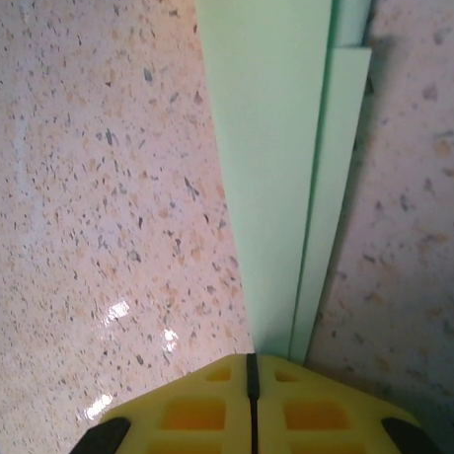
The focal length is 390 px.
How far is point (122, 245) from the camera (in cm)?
12.7
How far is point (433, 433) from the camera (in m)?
0.070
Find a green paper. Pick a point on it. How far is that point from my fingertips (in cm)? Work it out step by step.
Where the fingertips would meet: pixel (254, 377), depth ≈ 9.3 cm
Green paper: pixel (347, 67), depth ≈ 6.8 cm
Forward = object depth - fingertip depth = 6.8 - 9.3 = -2.5 cm
Right of the fingertips ≈ 1.6 cm
Down from the fingertips ≈ -6.4 cm
Distance = √(forward² + right² + down²) = √((-2.5)² + 1.6² + (-6.4)²) = 7.1 cm
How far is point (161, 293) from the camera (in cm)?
11.7
